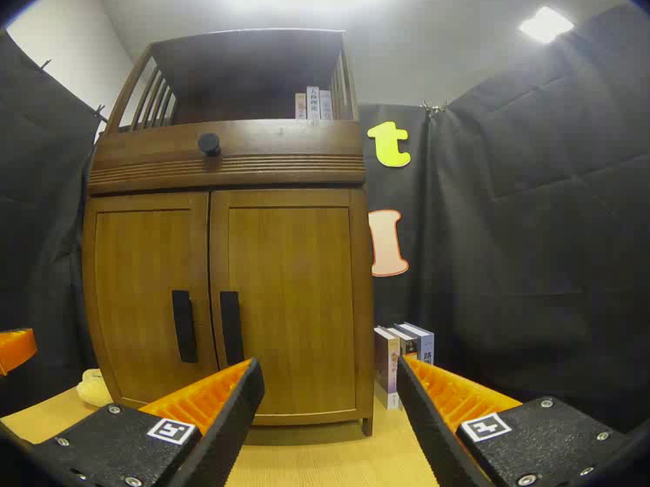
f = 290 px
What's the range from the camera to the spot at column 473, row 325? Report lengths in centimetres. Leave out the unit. 83.3
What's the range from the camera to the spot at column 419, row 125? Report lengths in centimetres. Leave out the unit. 123.9
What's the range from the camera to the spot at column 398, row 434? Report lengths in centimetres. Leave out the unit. 46.9
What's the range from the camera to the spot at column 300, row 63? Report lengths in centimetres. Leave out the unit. 67.3
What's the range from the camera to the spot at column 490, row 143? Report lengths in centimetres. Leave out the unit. 83.8
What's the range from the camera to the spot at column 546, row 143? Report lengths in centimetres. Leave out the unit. 60.9
